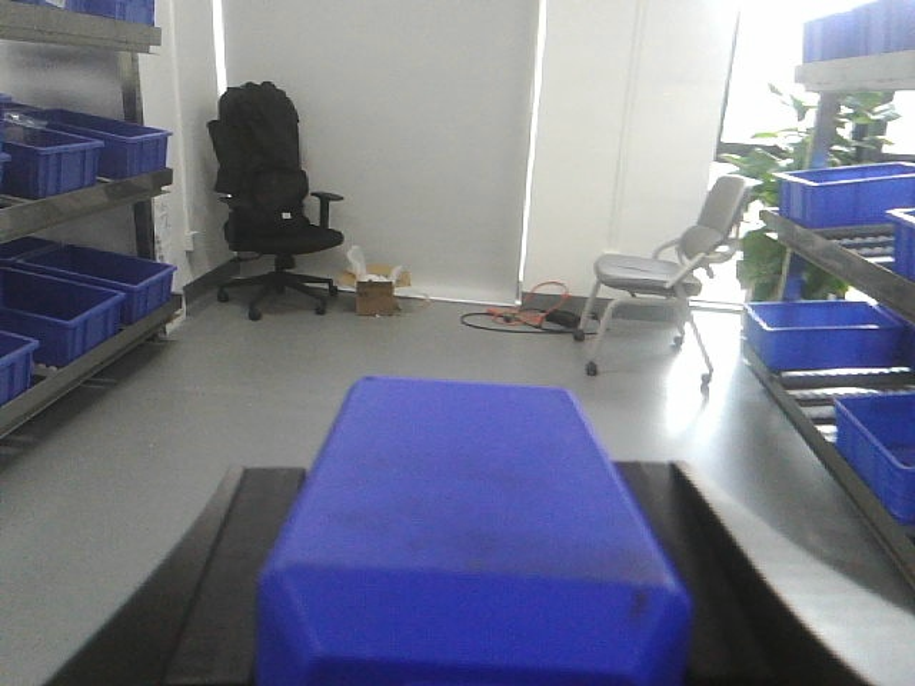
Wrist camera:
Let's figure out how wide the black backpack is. About 40.6cm.
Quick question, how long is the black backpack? About 70.3cm.
